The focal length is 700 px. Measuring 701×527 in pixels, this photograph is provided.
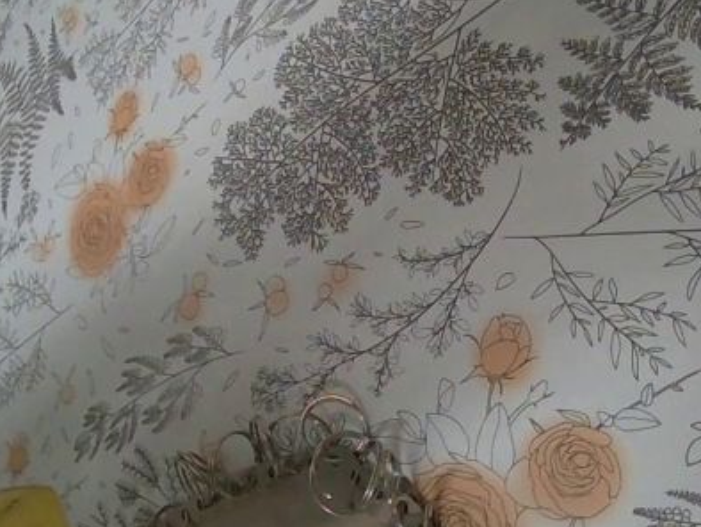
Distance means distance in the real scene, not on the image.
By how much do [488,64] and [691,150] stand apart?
7.1cm

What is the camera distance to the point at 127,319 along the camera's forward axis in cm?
31.5

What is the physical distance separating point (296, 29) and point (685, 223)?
0.550 feet

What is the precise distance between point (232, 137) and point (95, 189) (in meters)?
0.091

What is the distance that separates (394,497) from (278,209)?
11.4cm

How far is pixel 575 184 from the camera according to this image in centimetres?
20.1

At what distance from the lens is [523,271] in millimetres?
207

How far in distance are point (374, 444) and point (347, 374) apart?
0.084 feet

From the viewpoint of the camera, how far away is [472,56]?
0.226 m

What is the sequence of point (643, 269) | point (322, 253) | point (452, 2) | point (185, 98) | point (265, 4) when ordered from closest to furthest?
1. point (643, 269)
2. point (452, 2)
3. point (322, 253)
4. point (265, 4)
5. point (185, 98)

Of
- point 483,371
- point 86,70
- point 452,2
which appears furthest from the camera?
point 86,70

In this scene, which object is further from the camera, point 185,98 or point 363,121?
point 185,98

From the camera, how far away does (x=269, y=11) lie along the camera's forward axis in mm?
286

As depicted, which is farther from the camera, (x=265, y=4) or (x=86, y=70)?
(x=86, y=70)

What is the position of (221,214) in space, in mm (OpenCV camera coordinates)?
(-52, -20, 288)

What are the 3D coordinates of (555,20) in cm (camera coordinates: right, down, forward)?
(6.4, -7.6, 21.0)

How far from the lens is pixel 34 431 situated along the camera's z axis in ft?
1.134

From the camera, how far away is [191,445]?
11.10 inches

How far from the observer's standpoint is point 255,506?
0.256 meters

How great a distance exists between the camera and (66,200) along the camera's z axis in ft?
1.161

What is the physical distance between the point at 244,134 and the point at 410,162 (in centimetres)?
8.2

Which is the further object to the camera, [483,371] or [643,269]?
[483,371]

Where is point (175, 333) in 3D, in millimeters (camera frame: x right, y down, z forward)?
(-72, 29, 295)
